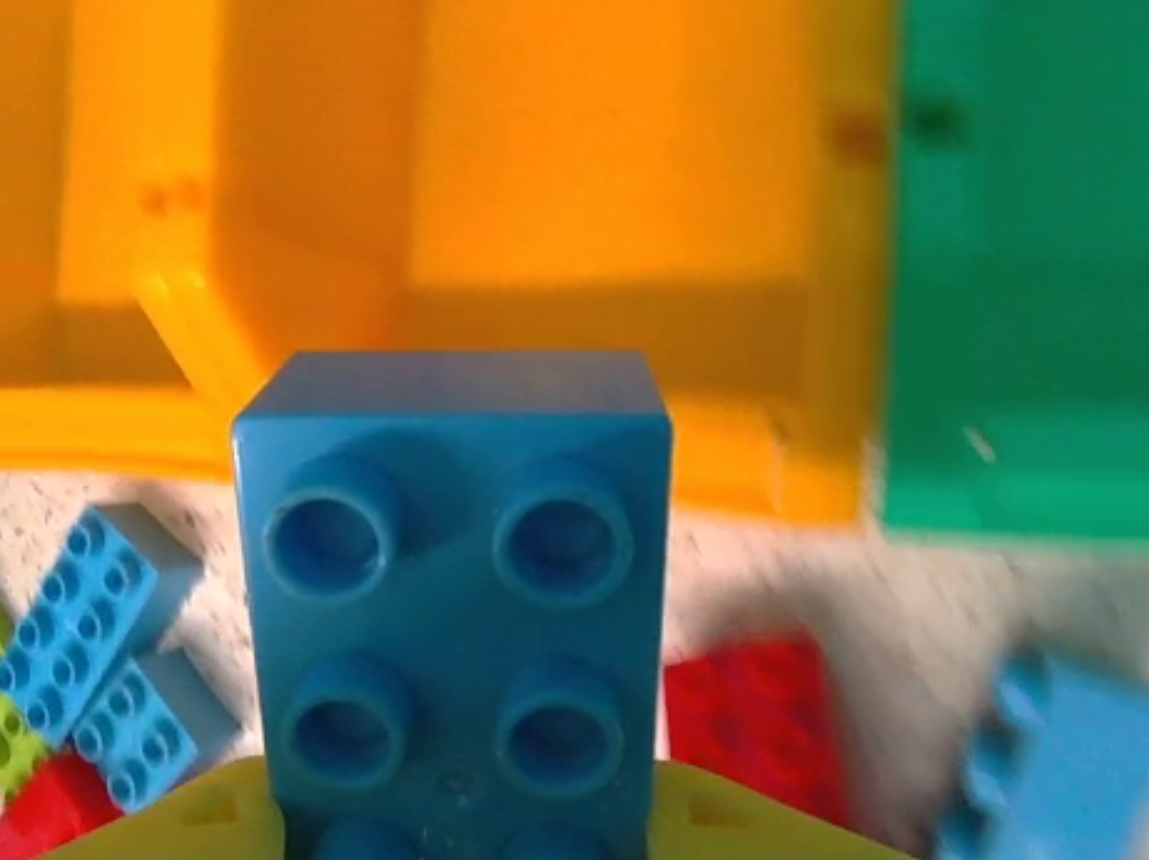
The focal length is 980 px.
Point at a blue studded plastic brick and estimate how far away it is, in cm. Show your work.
Position in the image: (457, 514)
Opposite edges: (260, 697), (654, 697)
Size in pixels = 654 - 260 = 394 px
Physical size ≈ 3.1 cm
Depth = focal length · physical size / size in pixels = 980 · 3.1 / 394 = 7.7 cm
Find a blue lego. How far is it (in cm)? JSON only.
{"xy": [1065, 769], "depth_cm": 16.1}
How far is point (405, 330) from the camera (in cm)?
23.4
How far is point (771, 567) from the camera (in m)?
0.209
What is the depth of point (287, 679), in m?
0.076
